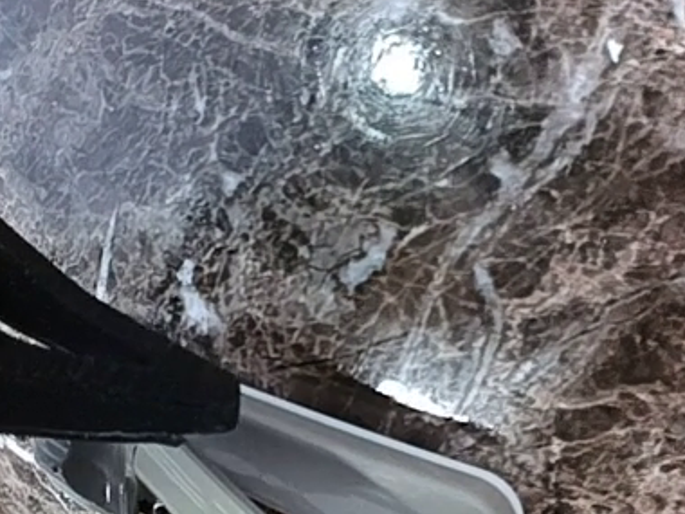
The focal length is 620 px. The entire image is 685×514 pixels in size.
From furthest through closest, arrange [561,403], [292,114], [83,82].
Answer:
1. [83,82]
2. [292,114]
3. [561,403]

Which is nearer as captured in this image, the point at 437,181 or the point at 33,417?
the point at 33,417

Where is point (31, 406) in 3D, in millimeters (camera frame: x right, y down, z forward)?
(-42, 20, 75)

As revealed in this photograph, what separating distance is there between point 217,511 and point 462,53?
0.306 feet

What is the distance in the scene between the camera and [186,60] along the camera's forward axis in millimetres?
139

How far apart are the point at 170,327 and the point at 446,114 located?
8.4cm

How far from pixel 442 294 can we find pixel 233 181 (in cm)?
5.3

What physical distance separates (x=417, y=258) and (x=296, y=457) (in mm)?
46

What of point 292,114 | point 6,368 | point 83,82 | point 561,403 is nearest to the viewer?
point 6,368

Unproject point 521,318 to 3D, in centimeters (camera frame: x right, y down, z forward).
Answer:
(3.0, 1.0, 10.1)

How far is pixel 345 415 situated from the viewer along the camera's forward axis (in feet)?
0.395

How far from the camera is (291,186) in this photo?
0.409ft

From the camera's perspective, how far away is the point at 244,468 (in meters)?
0.122

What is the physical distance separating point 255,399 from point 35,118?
121 millimetres

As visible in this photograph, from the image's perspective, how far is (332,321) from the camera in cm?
12.1

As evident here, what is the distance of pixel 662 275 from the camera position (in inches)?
3.45

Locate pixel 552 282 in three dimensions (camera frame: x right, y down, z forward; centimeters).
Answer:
(3.5, 0.4, 9.8)

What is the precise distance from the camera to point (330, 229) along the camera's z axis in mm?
120

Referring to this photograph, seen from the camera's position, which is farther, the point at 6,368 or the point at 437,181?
the point at 437,181

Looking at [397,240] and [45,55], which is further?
[45,55]

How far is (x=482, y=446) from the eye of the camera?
10.5cm

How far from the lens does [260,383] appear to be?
132 mm

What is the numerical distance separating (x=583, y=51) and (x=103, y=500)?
0.136m
